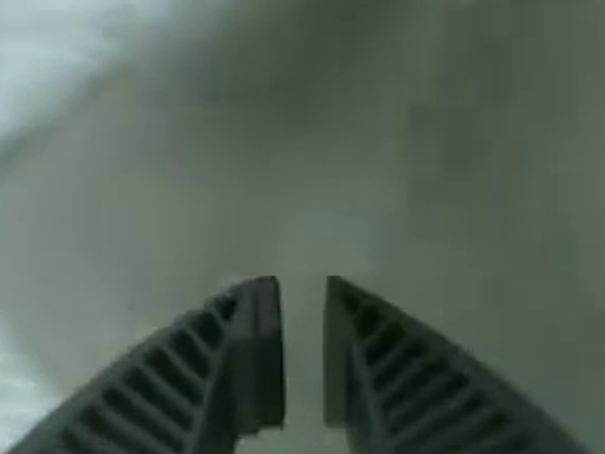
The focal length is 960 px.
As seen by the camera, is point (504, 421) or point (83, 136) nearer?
point (504, 421)

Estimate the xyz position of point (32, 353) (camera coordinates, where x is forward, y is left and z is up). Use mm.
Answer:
(188, 51, -24)

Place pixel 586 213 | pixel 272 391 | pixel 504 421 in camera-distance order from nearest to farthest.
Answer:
pixel 504 421
pixel 272 391
pixel 586 213

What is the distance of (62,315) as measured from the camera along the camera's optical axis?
0.187m

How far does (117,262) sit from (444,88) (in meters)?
0.070

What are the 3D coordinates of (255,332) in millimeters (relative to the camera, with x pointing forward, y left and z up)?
(121, 6, -13)

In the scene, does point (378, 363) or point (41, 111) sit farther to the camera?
point (41, 111)

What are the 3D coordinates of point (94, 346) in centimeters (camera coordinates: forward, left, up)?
(18.7, 4.0, -2.3)

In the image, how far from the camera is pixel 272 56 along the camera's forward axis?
0.177 m

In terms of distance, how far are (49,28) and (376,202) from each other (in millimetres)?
70

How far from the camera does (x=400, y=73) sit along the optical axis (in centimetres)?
17.3

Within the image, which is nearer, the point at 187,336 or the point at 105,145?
the point at 187,336

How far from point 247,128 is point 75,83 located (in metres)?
0.034

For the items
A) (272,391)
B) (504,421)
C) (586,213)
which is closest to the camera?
(504,421)

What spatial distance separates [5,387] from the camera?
0.622 feet

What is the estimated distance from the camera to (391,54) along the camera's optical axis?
17.3cm

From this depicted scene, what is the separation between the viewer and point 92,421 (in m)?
0.103

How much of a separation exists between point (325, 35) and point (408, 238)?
41 millimetres

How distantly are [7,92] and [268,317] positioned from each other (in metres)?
0.087

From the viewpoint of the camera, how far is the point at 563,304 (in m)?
0.166

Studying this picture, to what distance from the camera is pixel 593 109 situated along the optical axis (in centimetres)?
16.8

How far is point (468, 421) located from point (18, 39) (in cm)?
12.2

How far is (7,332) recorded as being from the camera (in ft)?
0.618
